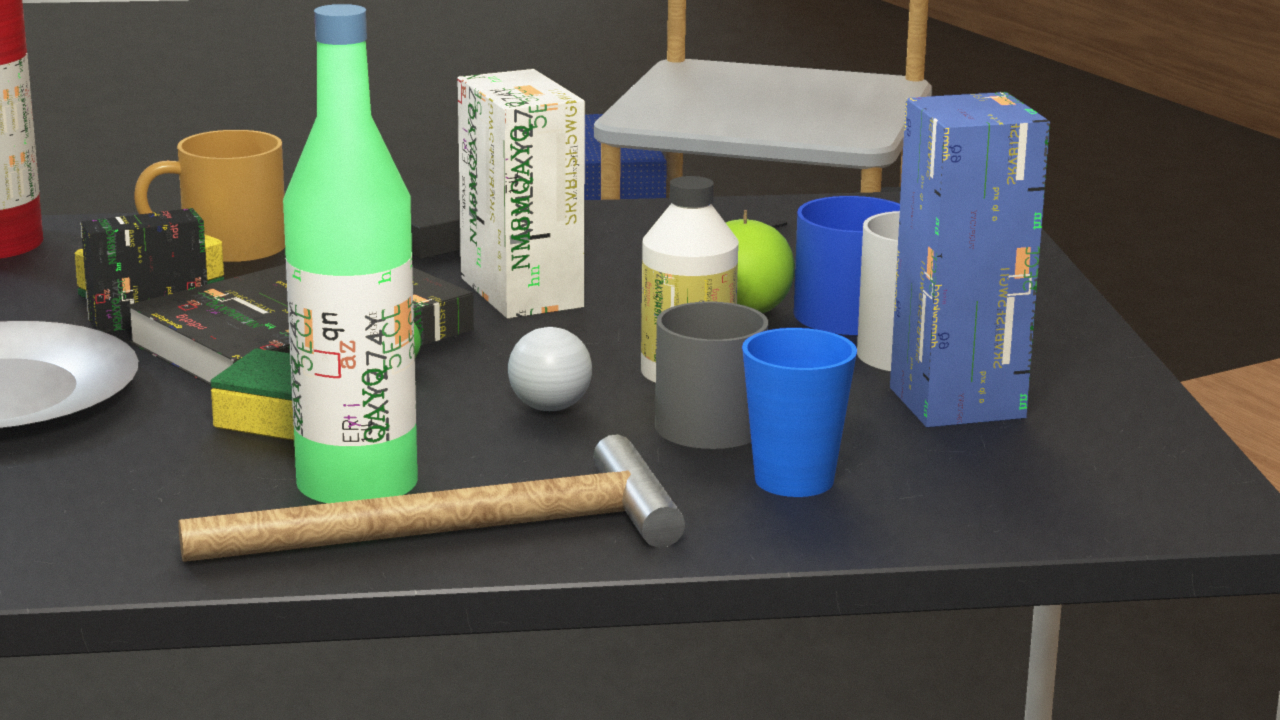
**Question:** What's the straight distance from the cup at (797, 407) over to the mug at (229, 189)? Measure in feet. Roughly is fine. Just the number.
**Answer:** 2

**Question:** Is the mug at (229, 189) in front of point (820, 452), as seen from the camera?
**Answer:** No.

**Question:** Compute the norm of the vector from point (346, 280) to point (511, 184). Measure in feet. Roughly is fine. Just the number.
**Answer:** 1

**Question:** Given 2 ft, is point (657, 513) nearer the camera than that?
**Answer:** No.

